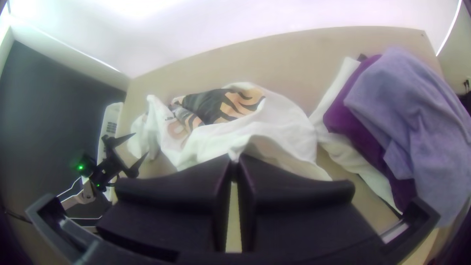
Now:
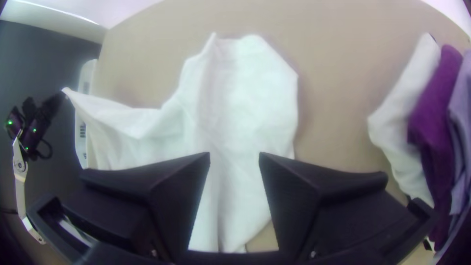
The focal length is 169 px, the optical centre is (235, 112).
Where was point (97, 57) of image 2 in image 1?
[122, 102]
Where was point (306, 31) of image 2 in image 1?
[268, 79]
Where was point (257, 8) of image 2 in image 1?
[240, 67]
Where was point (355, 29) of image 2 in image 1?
[300, 70]
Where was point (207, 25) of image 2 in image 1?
[210, 80]
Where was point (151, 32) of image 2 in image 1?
[172, 84]
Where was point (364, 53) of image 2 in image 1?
[306, 84]
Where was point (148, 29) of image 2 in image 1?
[169, 82]
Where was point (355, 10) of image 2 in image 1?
[301, 56]
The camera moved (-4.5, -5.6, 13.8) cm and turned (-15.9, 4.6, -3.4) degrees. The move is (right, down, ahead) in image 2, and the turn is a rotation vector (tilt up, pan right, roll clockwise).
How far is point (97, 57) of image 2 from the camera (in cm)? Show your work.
Match in image 1: (122, 102)
Lens distortion: too large to triangulate
Depth ≈ 51.9 cm
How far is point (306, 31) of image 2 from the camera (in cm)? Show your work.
Match in image 1: (268, 79)
Lens distortion: too large to triangulate
Depth ≈ 19.7 cm
